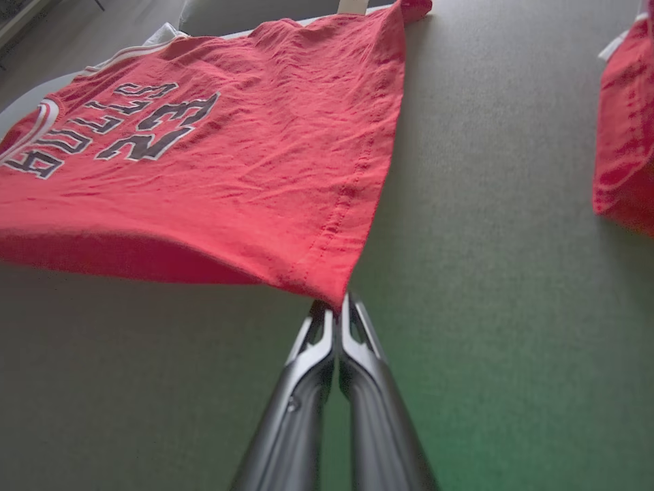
Q: Estimate the camera's range to point <477, 191>.
A: 17.7 cm
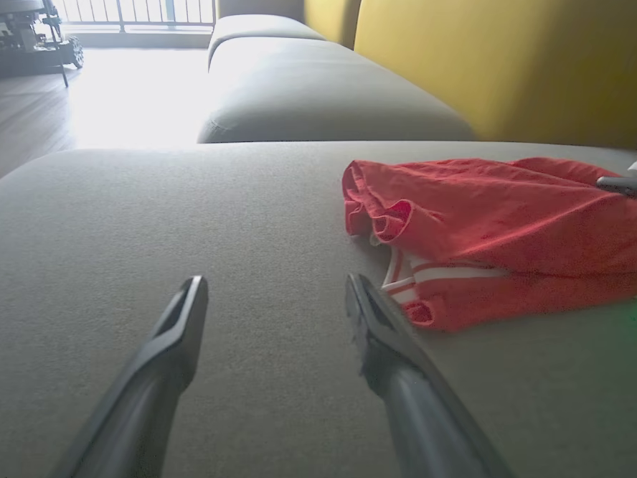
Q: Estimate the camera's range to point <331, 169>.
A: 39.6 cm
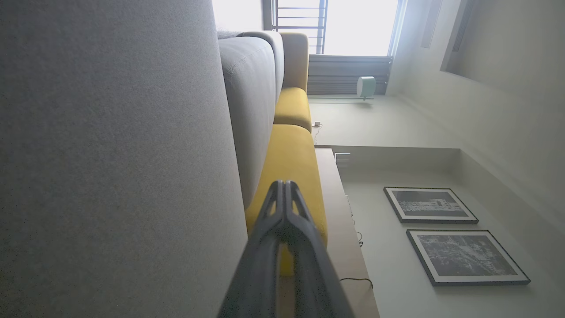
Q: Estimate the camera's range to point <339, 169>.
A: 215.4 cm
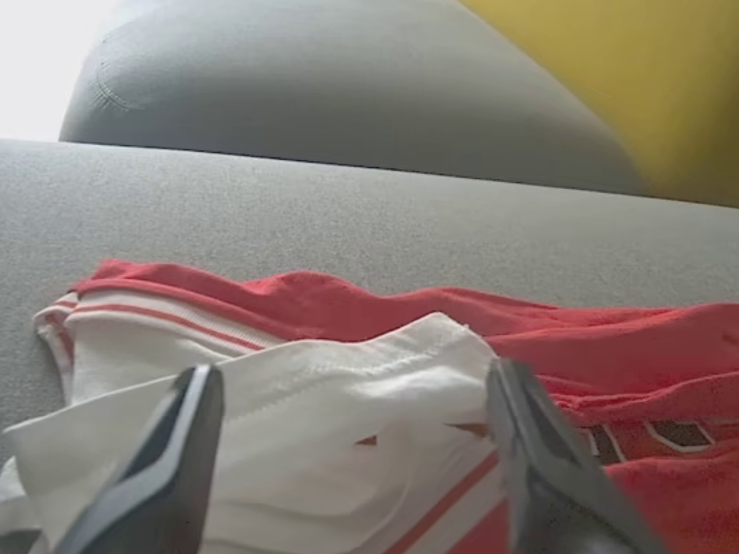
Q: Estimate the camera's range to point <18, 164>.
A: 34.7 cm
